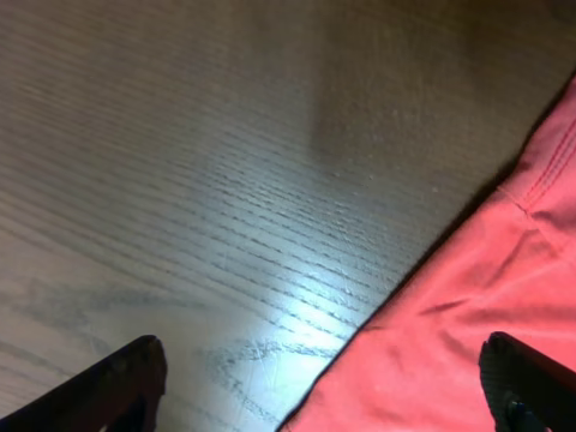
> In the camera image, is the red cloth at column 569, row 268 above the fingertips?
yes
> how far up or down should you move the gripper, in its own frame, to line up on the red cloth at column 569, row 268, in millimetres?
down 32 mm
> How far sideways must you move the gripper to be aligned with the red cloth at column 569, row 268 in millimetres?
right 119 mm
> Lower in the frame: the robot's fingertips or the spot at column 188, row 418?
the spot at column 188, row 418
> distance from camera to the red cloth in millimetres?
186 mm
